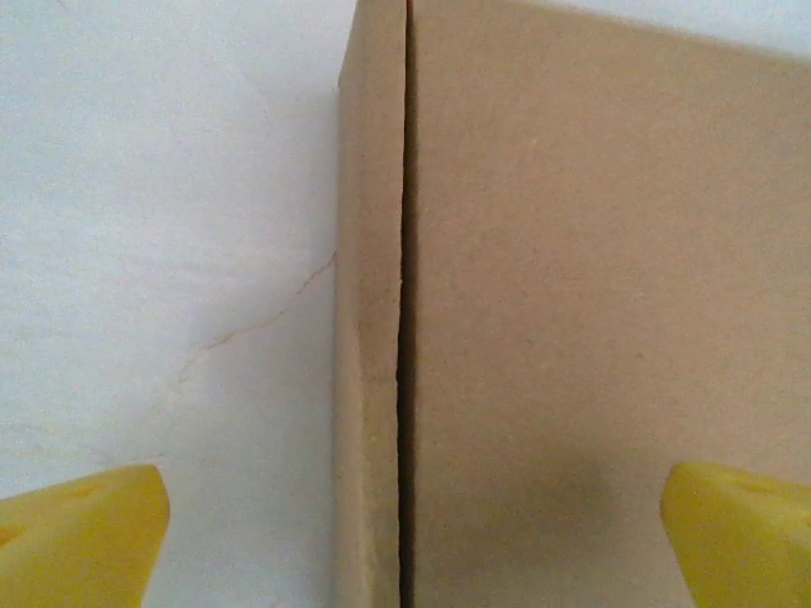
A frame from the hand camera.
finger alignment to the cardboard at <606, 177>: right: 42 mm, up: 50 mm
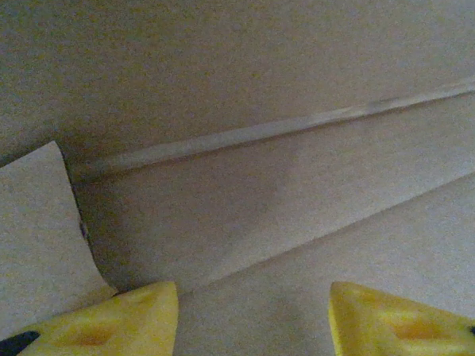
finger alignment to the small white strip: left: 53 mm, up: 32 mm
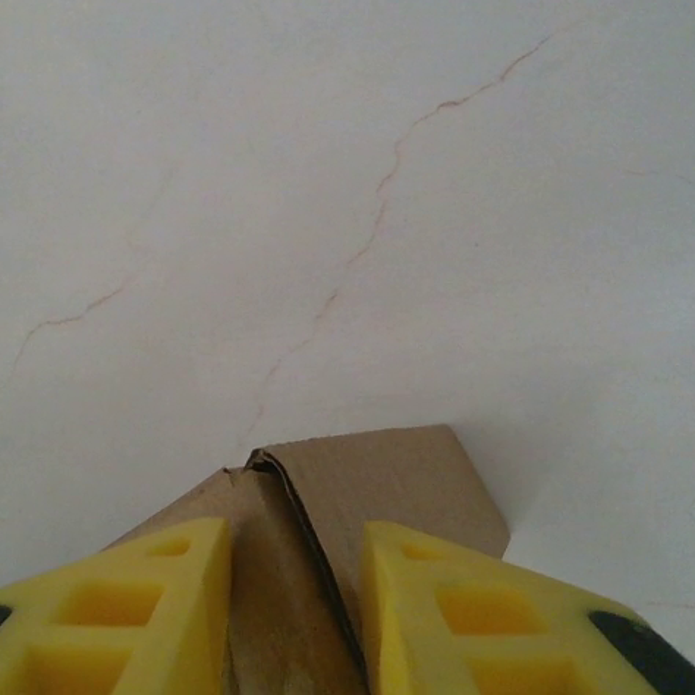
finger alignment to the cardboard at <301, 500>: right: 0 mm, up: 4 mm
